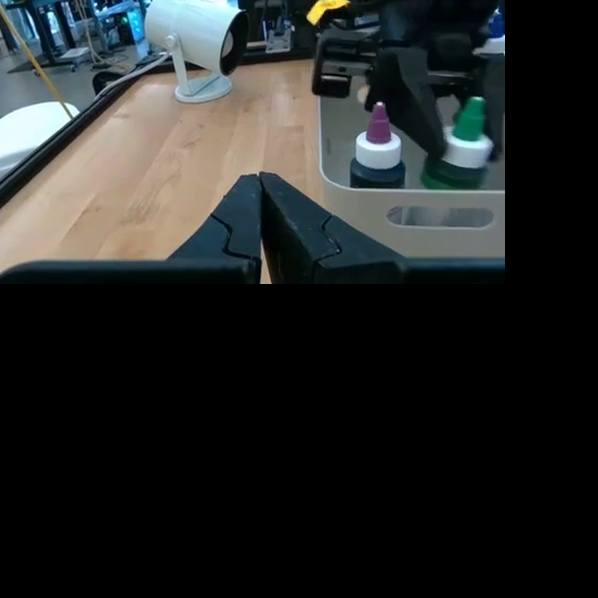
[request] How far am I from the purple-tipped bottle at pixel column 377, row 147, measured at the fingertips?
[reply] 6.1 in
